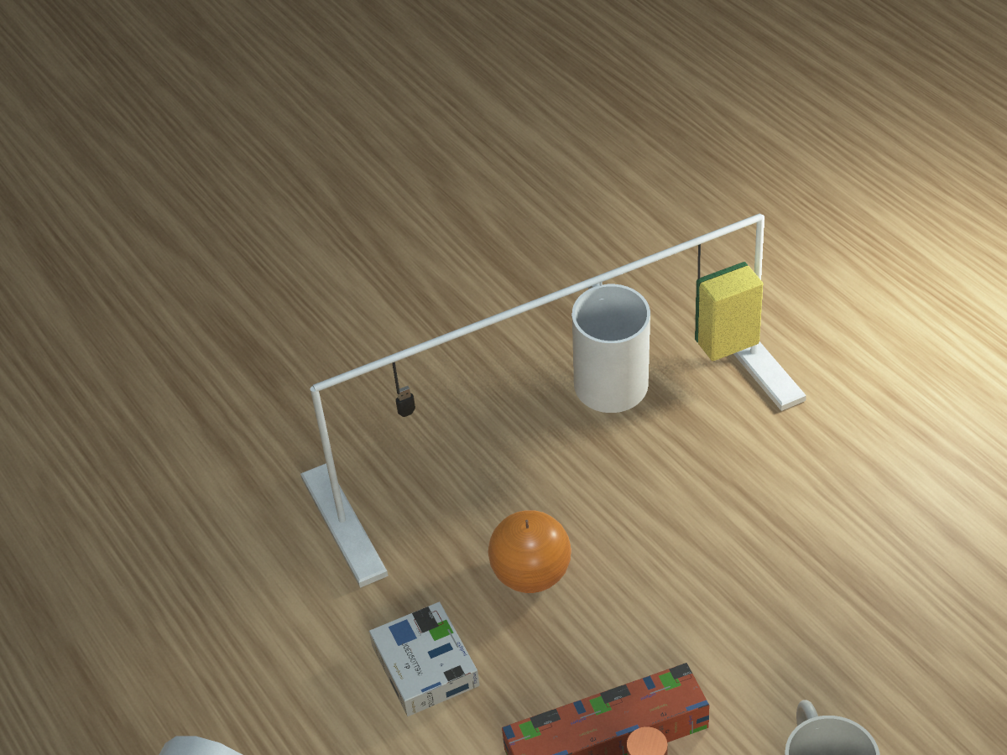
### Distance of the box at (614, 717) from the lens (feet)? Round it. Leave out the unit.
5

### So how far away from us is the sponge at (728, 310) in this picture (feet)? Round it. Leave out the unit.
6

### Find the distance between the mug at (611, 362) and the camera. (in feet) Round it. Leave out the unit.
5

